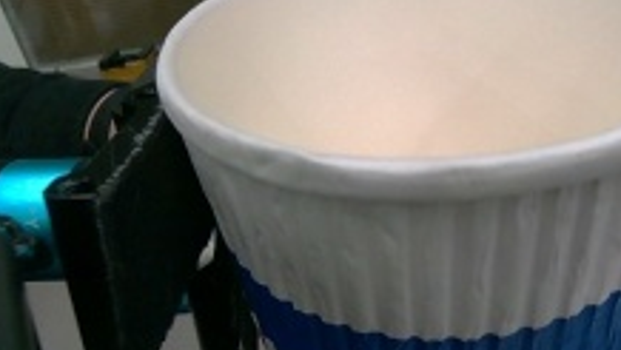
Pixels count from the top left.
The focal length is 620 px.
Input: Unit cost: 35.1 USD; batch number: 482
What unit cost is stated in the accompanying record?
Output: The stated unit cost is 35.1 USD.
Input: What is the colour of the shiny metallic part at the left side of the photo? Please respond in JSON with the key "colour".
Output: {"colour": "turquoise blue"}
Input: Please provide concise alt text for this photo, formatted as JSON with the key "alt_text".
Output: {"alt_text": "Close-up of a ribbed container with a rolled rim, beside black mechanical gripper parts."}
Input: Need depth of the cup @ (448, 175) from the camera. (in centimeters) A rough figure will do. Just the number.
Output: 6
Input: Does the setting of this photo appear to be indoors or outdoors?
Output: The setting appears to be indoors.
